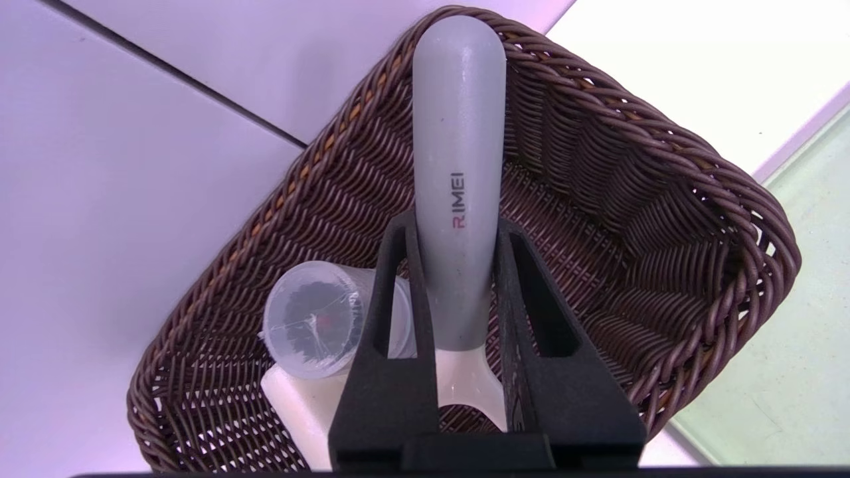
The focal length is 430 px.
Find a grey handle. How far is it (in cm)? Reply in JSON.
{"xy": [457, 166], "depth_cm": 11.0}
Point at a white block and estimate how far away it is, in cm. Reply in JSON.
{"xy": [299, 405], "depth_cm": 24.3}
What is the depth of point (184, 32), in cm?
15.0
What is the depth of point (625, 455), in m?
0.068
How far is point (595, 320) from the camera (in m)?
0.243
